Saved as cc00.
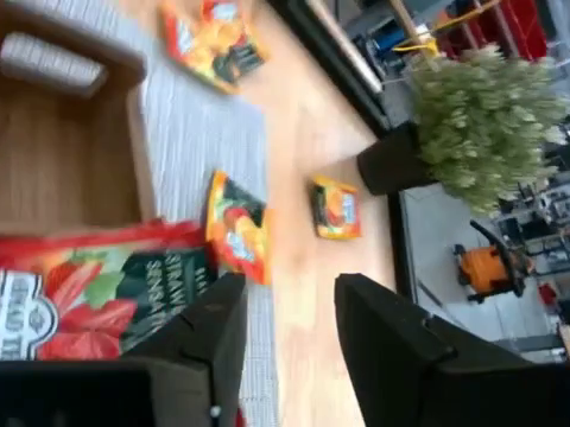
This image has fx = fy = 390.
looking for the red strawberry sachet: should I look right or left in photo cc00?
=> Left.
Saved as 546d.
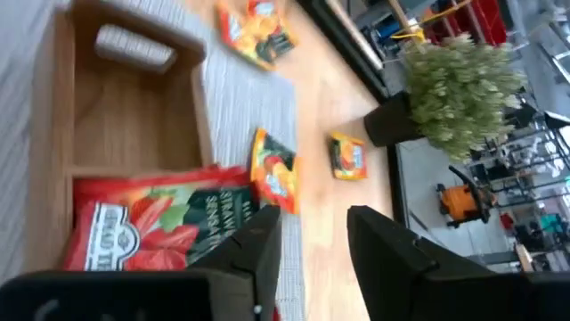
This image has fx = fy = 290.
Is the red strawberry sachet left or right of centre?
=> Left.
